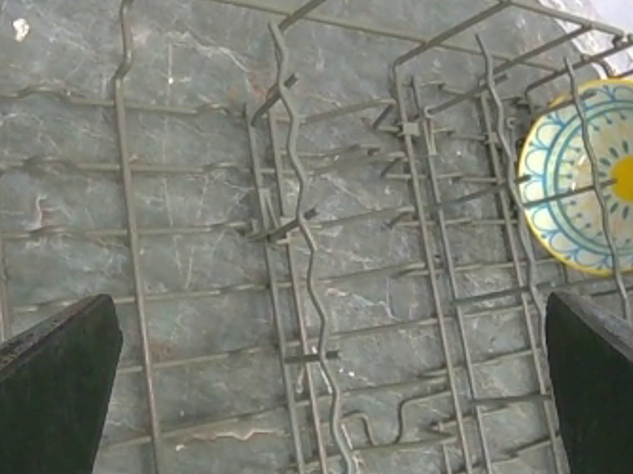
Relative to the camera, the spot at (469, 402) sits at a depth of forty-four centimetres.
In camera coordinates, the spot at (186, 402) has a depth of thirty-three centimetres.
Judging by eye, the spot at (630, 218) is forty-nine centimetres from the camera.
The distance between the lens and the spot at (385, 372) is forty centimetres.
The camera is separated from the spot at (63, 181) by thirty-two centimetres.
From the lens, the spot at (313, 101) is about forty-one centimetres away.
The camera is separated from the spot at (516, 406) by forty-six centimetres.
